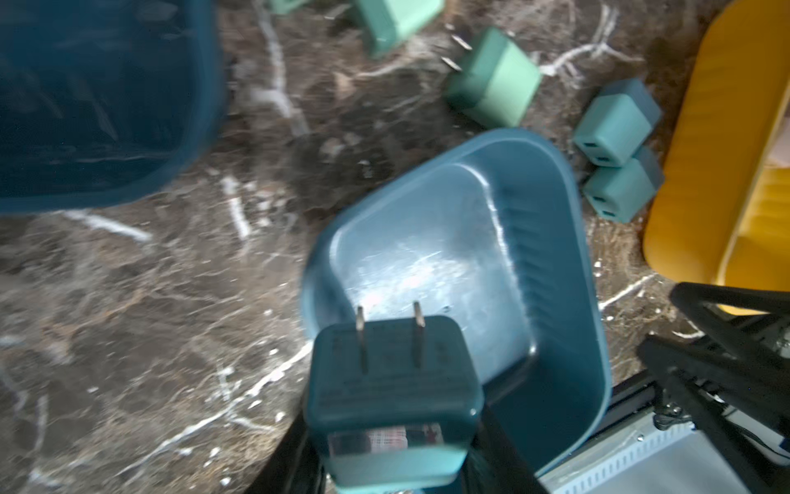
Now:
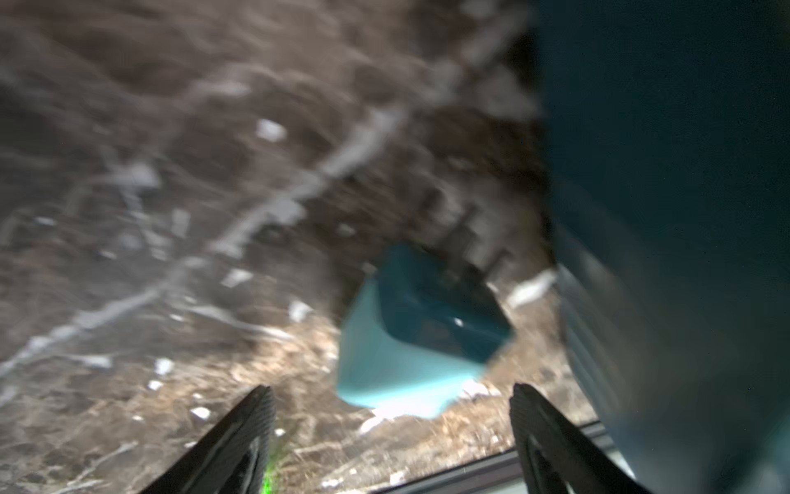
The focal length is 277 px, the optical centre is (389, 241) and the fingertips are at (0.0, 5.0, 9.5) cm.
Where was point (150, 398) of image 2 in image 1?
[202, 472]
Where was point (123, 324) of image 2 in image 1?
[203, 430]
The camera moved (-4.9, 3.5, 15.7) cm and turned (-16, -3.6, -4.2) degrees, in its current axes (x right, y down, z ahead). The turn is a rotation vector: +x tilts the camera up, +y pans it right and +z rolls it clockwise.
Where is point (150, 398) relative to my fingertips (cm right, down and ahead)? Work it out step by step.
Same point in image 1: (202, 472)
Lens distortion: small
Corrected for the turn = (202, 472) rotated by (16, 3.6, 4.2) degrees = (241, 348)
Shift in x = 241 - 150 = 91 px
Pixels from centre = 241 - 389 = -148 px
Depth = (focal length * move right - pixels from centre * move ahead) / shift = (277 * (-4.9) - (-148) * 15.7) / 91 = (-1357.3 - (-2323.6)) / 91 = 966.3 / 91 = 10.6 cm
Right of the camera ≈ -9.2 cm
Down from the camera ≈ 5.7 cm
Offset = (right, down, depth) - fingertips = (-9.2, 5.7, 10.6) - (0.0, 5.0, 9.5) = (-9.2, 0.7, 1.1) cm
If I closed now, would that point be between the fingertips? no
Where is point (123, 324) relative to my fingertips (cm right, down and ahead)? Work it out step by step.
Same point in image 1: (203, 430)
Lens distortion: small
Corrected for the turn = (203, 430) rotated by (16, 3.6, 4.2) degrees = (239, 317)
Shift in x = 239 - 123 = 116 px
Pixels from centre = 239 - 389 = -150 px
Depth = (focal length * move right - pixels from centre * move ahead) / shift = (277 * (-4.9) - (-150) * 15.7) / 116 = (-1357.3 - (-2355)) / 116 = 997.7 / 116 = 8.6 cm
Right of the camera ≈ -8.3 cm
Down from the camera ≈ 2.4 cm
Offset = (right, down, depth) - fingertips = (-8.3, 2.4, 8.6) - (0.0, 5.0, 9.5) = (-8.3, -2.6, -0.9) cm
If I closed now, would that point be between the fingertips? no
